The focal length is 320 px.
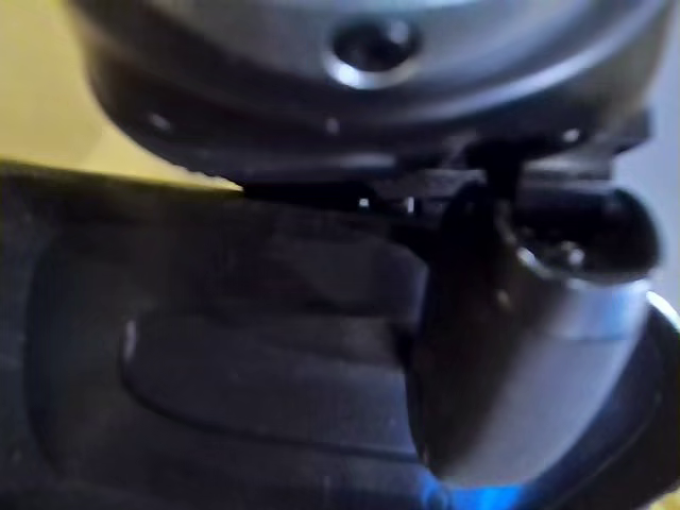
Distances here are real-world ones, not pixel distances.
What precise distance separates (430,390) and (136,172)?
0.178 metres

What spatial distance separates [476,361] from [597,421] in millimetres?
88

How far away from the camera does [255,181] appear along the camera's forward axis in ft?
0.209

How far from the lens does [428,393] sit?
80 millimetres

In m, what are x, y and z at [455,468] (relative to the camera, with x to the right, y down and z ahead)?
(0.023, 0.045, 0.073)

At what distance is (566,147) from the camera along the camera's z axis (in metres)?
0.044

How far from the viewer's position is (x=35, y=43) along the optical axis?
133 millimetres

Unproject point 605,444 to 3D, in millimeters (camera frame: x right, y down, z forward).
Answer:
(90, 62, 113)

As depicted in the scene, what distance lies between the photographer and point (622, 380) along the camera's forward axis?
9.7 centimetres

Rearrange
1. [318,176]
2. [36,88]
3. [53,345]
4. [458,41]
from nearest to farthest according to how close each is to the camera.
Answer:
[458,41], [318,176], [53,345], [36,88]

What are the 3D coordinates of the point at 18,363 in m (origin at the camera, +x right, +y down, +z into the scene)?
(-0.094, 0.025, 0.086)

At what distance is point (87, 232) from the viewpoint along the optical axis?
86 millimetres

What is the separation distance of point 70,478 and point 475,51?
17.2 cm

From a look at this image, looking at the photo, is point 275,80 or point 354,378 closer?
point 275,80

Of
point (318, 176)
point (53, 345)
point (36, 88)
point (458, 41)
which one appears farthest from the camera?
point (36, 88)

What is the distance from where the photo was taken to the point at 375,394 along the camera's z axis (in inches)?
4.51

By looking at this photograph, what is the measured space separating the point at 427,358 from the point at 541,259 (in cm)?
4.3

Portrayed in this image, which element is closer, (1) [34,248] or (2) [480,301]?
(2) [480,301]

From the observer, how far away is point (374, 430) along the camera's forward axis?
0.122m

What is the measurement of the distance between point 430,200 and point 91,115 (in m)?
0.173

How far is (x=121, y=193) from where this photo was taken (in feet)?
0.252

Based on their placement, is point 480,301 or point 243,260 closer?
point 480,301

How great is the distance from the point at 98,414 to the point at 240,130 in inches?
4.73
